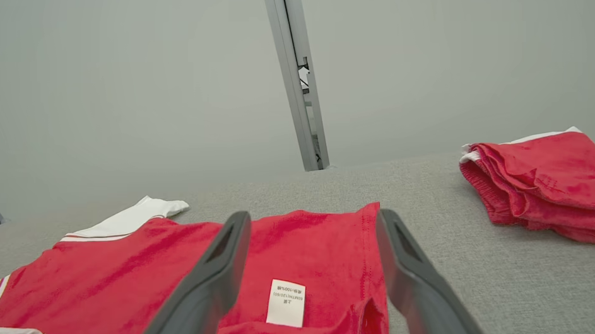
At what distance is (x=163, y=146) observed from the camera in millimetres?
723

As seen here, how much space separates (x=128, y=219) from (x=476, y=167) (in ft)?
1.46

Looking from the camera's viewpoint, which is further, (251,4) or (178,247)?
(251,4)

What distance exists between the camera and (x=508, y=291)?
213 mm

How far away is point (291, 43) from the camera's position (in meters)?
0.58

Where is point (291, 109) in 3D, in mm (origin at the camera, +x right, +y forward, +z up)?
(-12, 651, 121)

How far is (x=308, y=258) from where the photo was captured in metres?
0.27

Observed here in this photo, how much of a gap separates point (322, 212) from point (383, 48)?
0.37m

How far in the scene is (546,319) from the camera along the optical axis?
0.19 m

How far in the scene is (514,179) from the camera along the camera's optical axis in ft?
0.83

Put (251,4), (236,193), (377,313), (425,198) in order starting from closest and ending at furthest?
(377,313), (425,198), (236,193), (251,4)

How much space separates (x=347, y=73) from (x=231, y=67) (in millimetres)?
233

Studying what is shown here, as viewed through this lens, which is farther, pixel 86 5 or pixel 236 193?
pixel 86 5

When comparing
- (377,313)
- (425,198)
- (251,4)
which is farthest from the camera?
(251,4)

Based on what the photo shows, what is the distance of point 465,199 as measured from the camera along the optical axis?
0.32 m

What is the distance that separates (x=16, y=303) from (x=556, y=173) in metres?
0.52

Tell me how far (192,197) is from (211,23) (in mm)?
342

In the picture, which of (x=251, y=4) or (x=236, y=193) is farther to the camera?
(x=251, y=4)

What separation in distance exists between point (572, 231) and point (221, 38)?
601 mm

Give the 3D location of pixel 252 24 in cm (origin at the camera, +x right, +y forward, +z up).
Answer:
(-8.7, 58.6, 27.1)

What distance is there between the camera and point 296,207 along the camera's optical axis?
37.1 centimetres

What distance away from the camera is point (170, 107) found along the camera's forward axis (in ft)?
2.21

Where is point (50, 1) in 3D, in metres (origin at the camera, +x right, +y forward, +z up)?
(-0.480, 0.592, 0.322)
